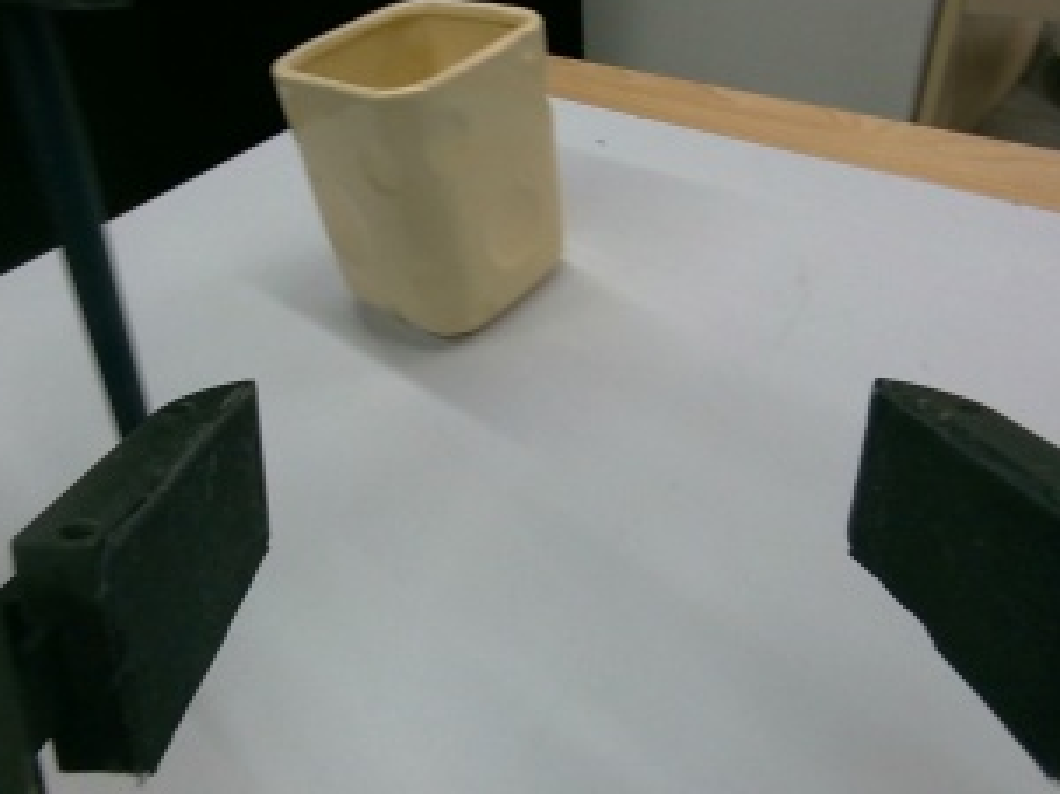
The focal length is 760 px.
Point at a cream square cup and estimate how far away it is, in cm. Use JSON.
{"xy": [414, 99], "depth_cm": 24.3}
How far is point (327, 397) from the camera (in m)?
0.305
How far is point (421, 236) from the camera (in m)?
0.277
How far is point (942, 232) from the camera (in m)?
0.323
